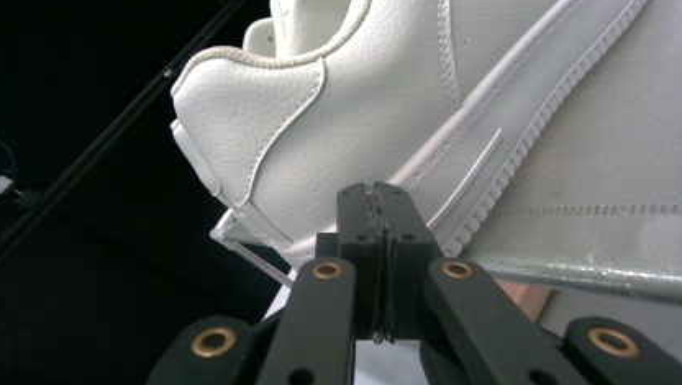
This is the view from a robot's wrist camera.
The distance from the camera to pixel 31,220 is 94.1 centimeters.
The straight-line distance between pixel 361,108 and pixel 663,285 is 9.5 centimeters.
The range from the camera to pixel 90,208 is 105.5 centimeters.
